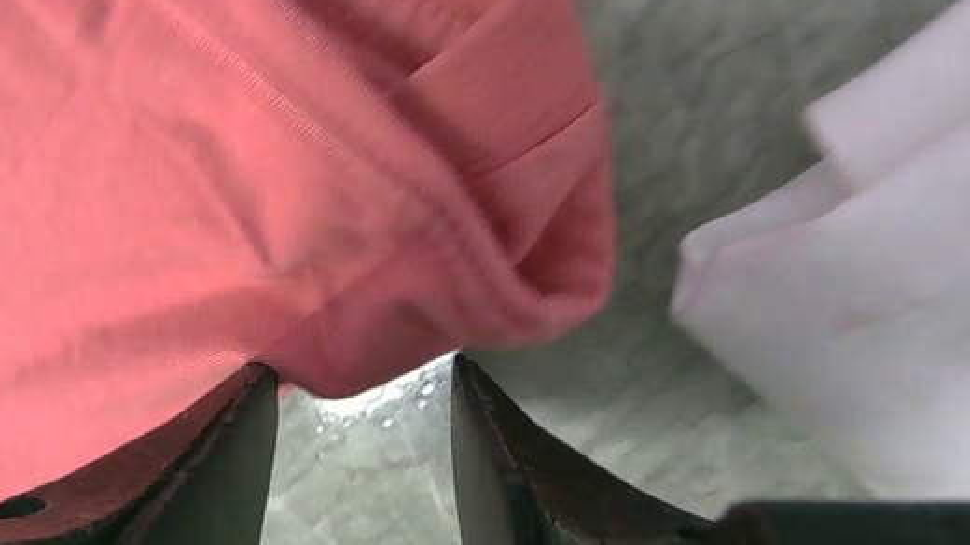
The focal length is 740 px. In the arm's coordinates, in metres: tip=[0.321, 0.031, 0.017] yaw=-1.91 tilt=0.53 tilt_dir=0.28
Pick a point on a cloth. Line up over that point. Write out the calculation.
Cloth: pixel (827, 290)
Where the gripper would land: (370, 365)
Error right in the image: about 0.072 m
Error up in the image: about 0.040 m
Image right, in the arm's axes = (cos(yaw), sin(yaw)) = (cos(-1.91), sin(-1.91)) = (-0.333, -0.943)
Image up, in the arm's axes = (-sin(yaw), cos(yaw)) = (0.943, -0.333)
Move = error right * image right + error up * image up = 0.072 * (-0.333, -0.943) + 0.040 * (0.943, -0.333) = (0.014, -0.081) m
Goal = tip + move = (0.321, 0.031) + (0.014, -0.081) = (0.335, -0.050) m
Length of the move = sqrt(0.014^2 + (-0.081)^2) = 0.082 m
Already lined up (within 0.02 m)? 0.082 >= 0.02, so no
